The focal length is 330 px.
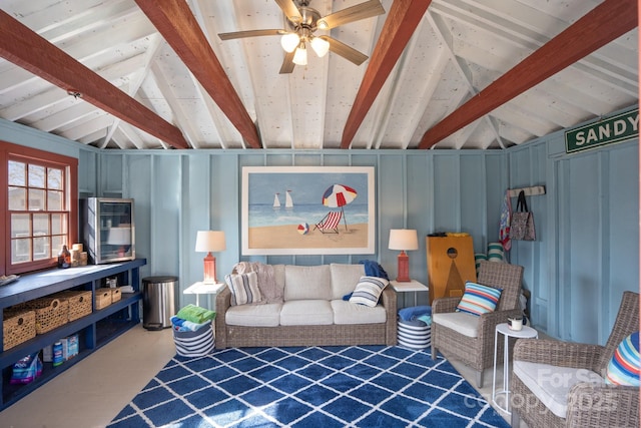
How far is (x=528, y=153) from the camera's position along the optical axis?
4.69 metres

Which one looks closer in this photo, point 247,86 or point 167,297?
point 247,86

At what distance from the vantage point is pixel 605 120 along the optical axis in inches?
133

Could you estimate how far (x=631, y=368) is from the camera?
1.96m

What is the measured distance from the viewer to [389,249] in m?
5.04

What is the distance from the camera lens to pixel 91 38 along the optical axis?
2.84m

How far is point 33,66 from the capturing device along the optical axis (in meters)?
2.24

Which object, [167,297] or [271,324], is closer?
[271,324]

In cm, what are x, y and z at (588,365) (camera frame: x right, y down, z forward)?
(193, 109, 239)

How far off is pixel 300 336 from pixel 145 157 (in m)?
3.54

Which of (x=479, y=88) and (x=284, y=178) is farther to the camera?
(x=284, y=178)

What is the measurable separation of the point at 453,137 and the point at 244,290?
3760 mm

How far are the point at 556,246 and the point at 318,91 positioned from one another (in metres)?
3.53

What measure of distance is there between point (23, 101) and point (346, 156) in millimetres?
3834

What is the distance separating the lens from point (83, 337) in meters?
4.03

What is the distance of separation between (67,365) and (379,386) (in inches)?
126

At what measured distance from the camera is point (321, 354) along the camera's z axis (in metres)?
3.80

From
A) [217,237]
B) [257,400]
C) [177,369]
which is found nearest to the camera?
[257,400]

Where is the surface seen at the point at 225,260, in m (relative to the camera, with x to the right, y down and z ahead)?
(-1.42, 0.69, 4.97)

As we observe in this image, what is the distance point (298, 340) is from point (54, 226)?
133 inches

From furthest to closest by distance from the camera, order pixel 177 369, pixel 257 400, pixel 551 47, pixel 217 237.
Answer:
pixel 217 237, pixel 177 369, pixel 257 400, pixel 551 47

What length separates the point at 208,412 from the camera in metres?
2.71

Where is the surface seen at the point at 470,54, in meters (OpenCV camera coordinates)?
(1.47, -1.57, 3.27)
